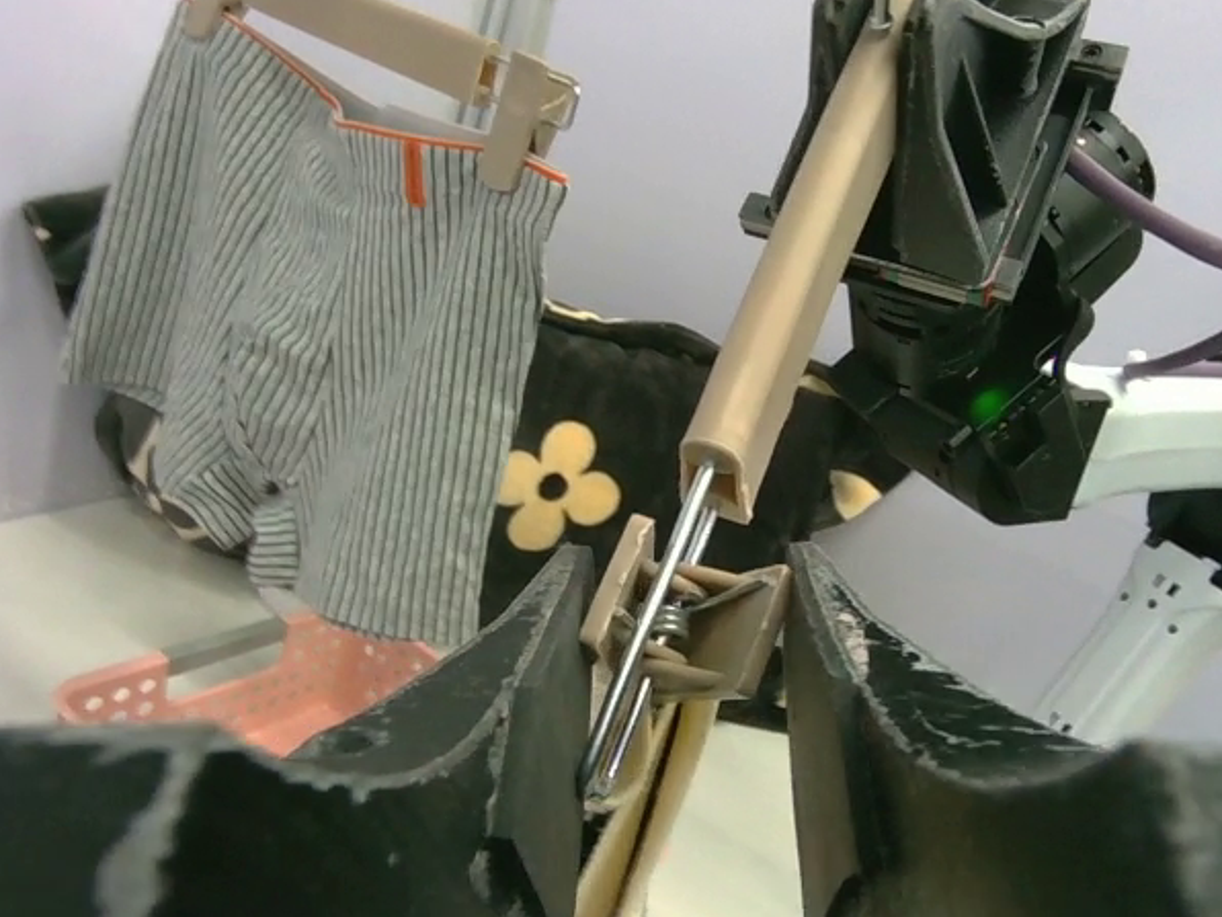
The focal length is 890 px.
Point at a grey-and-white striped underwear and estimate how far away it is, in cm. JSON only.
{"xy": [310, 296], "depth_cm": 44.8}
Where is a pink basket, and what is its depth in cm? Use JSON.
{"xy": [335, 673], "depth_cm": 64.4}
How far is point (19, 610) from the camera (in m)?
0.633
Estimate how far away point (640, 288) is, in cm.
94.8
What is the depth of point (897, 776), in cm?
6.1
